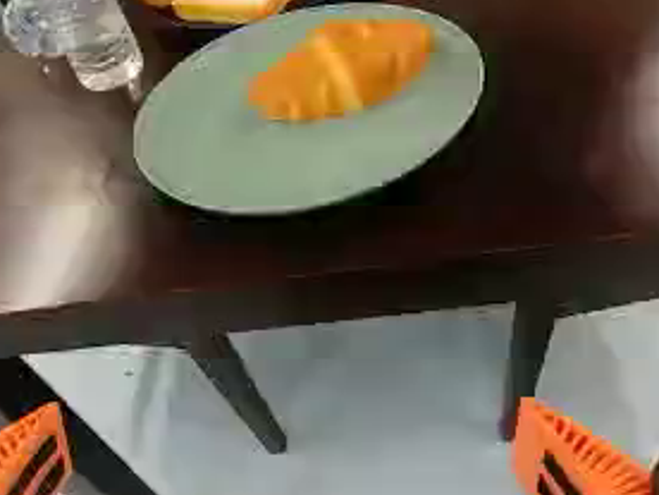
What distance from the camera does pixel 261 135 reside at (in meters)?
0.42

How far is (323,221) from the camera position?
1.150ft

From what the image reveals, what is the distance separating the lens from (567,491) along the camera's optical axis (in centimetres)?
14.8

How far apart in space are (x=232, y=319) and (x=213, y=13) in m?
0.34

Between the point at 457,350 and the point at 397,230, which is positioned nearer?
the point at 397,230

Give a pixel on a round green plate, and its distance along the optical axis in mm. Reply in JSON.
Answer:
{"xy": [220, 151], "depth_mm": 406}

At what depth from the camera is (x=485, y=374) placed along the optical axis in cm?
102.0

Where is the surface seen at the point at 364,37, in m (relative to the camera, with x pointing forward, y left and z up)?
(0.407, -0.022, 0.141)

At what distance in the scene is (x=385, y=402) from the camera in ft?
3.31

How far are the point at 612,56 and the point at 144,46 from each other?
402 millimetres

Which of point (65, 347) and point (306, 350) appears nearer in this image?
point (65, 347)

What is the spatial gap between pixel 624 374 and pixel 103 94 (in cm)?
90.6

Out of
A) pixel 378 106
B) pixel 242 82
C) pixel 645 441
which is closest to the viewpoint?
pixel 378 106

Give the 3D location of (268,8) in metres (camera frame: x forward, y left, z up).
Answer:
(0.545, 0.057, 0.217)

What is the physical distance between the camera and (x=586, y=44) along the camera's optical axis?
1.415ft

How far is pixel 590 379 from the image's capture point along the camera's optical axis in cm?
97.9

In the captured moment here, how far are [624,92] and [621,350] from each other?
75.2cm

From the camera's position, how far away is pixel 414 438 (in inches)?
37.77
